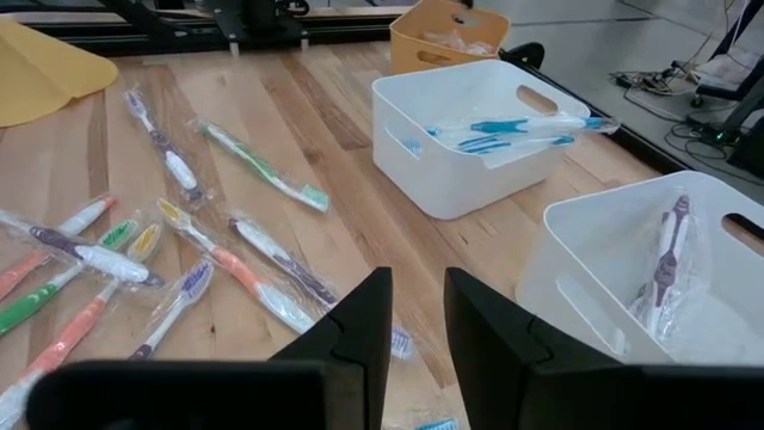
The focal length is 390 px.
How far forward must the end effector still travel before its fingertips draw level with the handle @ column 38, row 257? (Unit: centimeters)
Approximately 15.0 centimeters.
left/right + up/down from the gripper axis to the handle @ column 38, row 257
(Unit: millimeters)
256 millimeters to the left and 68 millimeters down.
